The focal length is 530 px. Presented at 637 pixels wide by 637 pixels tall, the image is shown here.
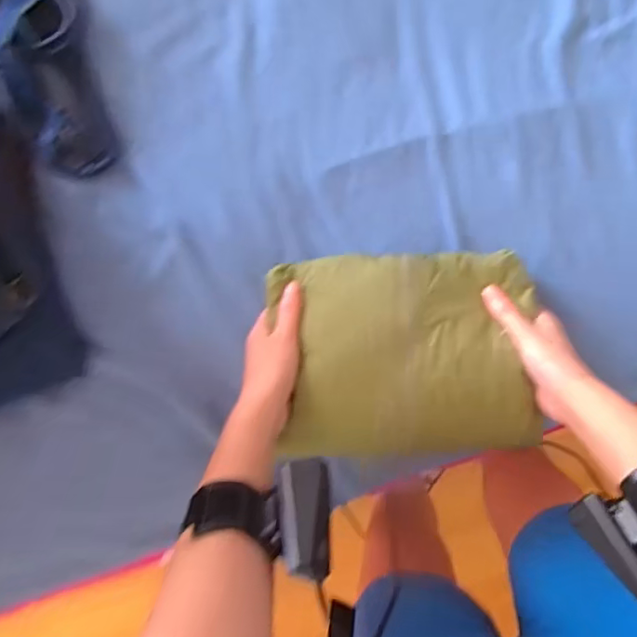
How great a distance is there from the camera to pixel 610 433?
38.2 cm

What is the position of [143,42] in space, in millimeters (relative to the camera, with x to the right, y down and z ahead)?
(-171, -273, 512)

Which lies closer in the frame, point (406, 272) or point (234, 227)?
point (406, 272)

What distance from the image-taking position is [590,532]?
14.95 inches

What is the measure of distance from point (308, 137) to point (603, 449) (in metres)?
0.38

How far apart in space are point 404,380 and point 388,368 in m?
0.02

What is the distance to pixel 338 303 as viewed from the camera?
0.47 metres

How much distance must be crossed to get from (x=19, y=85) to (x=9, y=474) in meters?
0.39

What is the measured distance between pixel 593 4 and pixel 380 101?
239 mm

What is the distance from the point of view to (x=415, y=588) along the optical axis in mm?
617

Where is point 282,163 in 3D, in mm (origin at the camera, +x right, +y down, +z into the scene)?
(-36, -158, 524)

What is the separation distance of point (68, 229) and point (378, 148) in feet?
1.03

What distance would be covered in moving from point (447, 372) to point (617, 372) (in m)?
0.20

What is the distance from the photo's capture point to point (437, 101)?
1.654ft

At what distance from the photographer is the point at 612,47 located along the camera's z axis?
48.0 centimetres

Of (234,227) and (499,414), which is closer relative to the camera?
(499,414)

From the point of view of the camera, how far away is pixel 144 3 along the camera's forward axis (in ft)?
1.65

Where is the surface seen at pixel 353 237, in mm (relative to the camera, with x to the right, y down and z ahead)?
(37, -84, 534)

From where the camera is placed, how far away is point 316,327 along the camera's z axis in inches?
18.60

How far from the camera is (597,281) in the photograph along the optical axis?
1.682 ft

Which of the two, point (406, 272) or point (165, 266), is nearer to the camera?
point (406, 272)
